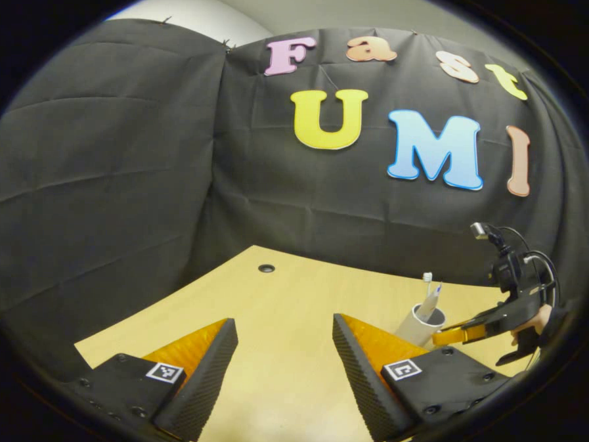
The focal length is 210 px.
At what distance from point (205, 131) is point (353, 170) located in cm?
80.9

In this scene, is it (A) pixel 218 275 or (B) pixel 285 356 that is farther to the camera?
(A) pixel 218 275

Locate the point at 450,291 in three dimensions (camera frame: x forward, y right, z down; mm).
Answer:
(595, 616, 311)

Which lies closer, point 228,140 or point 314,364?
point 314,364

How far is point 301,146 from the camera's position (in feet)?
3.01

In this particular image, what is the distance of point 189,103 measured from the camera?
814 millimetres

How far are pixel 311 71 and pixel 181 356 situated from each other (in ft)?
4.09

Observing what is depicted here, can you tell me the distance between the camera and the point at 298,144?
92.1 cm

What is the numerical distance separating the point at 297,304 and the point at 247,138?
35.92 inches

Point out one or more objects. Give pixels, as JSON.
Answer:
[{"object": "black cloth wall", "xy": [94, 180]}]

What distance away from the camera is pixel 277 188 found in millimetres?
990

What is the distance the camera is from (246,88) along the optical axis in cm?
93.4

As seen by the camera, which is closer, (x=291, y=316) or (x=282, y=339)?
(x=282, y=339)

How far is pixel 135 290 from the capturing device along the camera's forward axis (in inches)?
27.81

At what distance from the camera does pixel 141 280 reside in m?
0.74

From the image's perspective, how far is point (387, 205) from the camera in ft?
2.65

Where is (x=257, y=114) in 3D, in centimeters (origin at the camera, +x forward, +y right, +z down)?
(94.8, -18.7, -63.6)

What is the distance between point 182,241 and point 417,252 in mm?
1116
